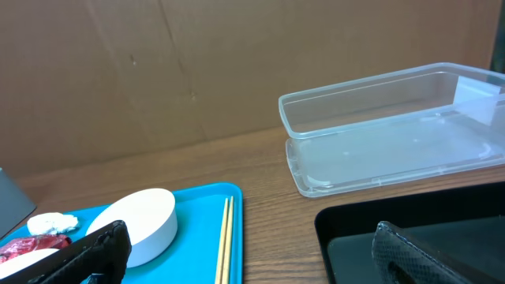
the black tray at x=456, y=213 horizontal side vs hand = right
the black tray at x=456, y=213 along-axis offset from the gripper tips (inches) = 6
